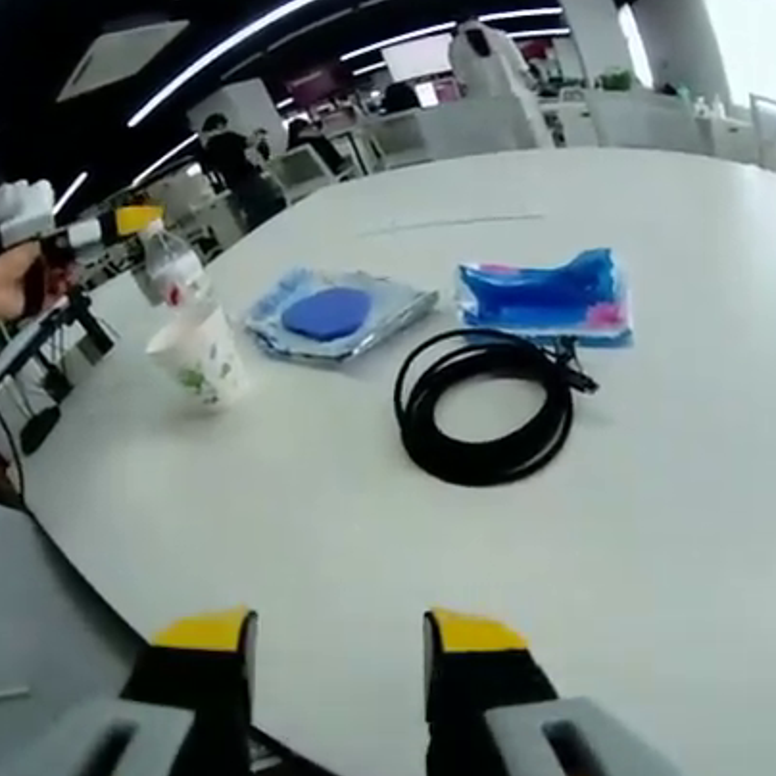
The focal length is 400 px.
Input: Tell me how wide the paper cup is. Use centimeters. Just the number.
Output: 5.9
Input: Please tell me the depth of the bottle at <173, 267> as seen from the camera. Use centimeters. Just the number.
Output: 40.8
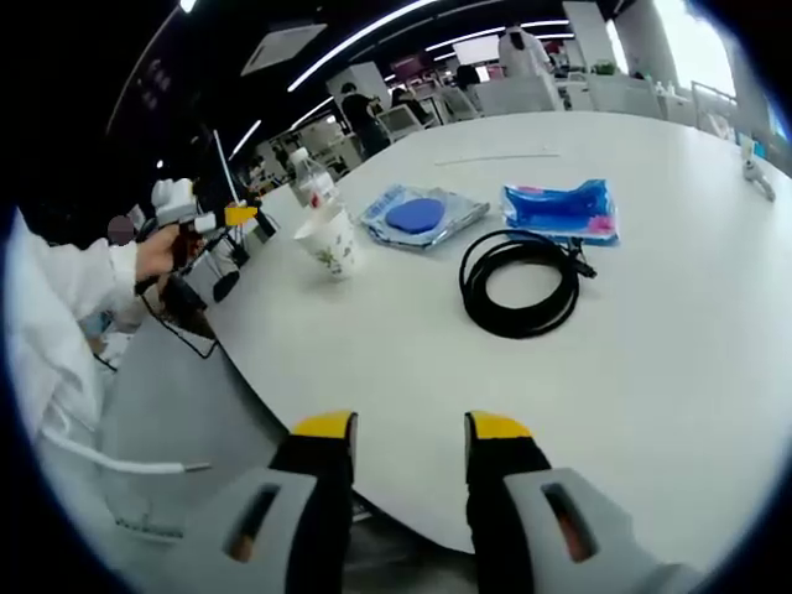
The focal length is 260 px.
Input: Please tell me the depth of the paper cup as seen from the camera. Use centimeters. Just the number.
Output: 28.9
